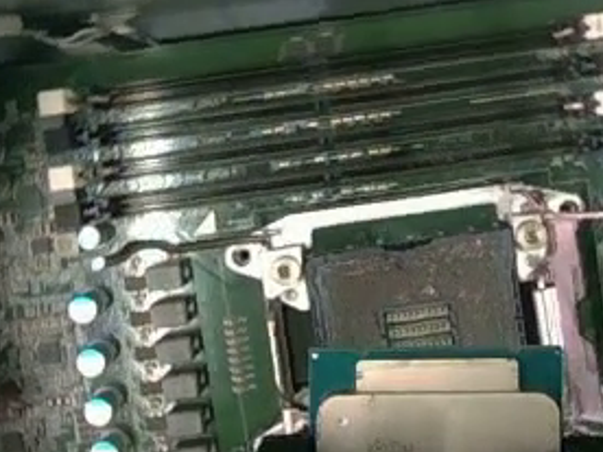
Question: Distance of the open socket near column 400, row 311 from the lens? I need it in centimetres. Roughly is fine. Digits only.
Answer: 25

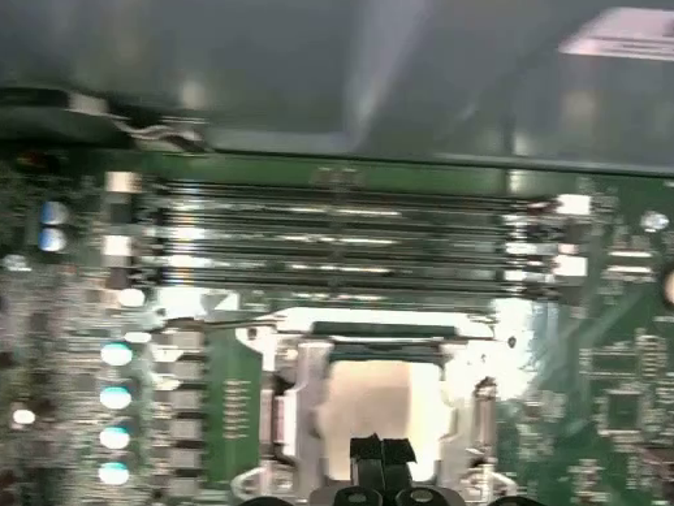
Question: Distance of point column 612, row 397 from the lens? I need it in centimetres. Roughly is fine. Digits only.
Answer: 19

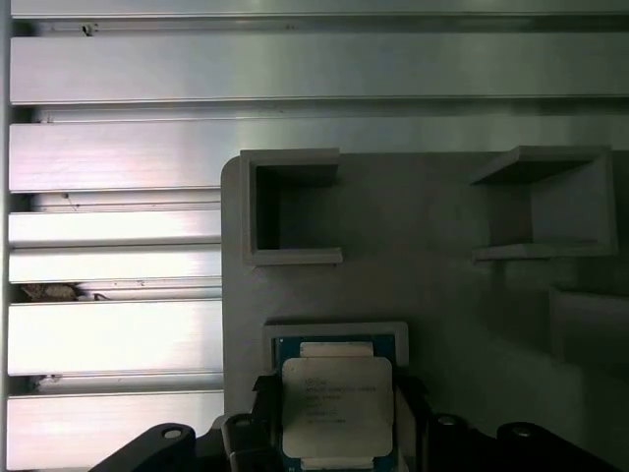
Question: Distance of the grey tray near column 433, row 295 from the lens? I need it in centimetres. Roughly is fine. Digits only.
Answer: 17

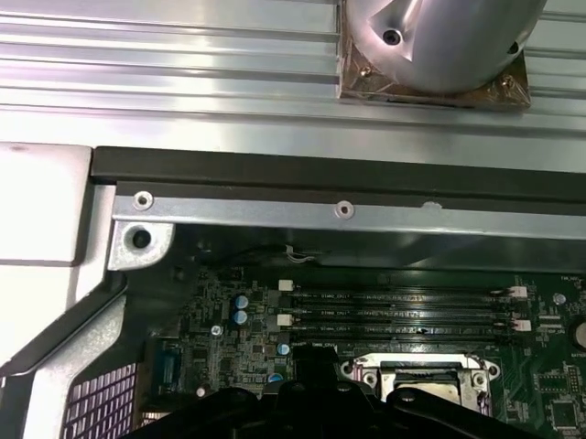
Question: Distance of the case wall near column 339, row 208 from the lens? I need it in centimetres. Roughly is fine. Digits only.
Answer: 9

